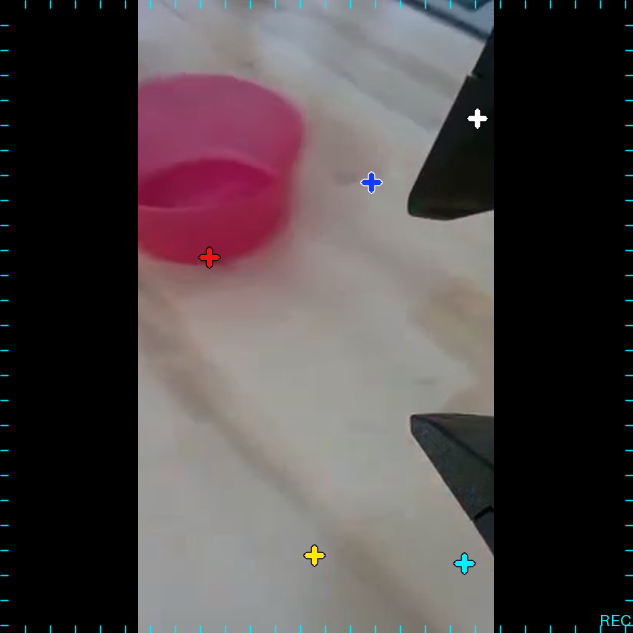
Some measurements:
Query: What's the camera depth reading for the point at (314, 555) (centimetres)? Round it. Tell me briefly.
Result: The camera sees the point at (314, 555) at a depth of 18cm.
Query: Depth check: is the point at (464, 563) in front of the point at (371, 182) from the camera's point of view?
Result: yes
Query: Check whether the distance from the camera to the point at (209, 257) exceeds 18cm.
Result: yes
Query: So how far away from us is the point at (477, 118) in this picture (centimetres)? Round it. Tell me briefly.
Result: From the viewpoint of this photo, the point at (477, 118) is 7cm away.
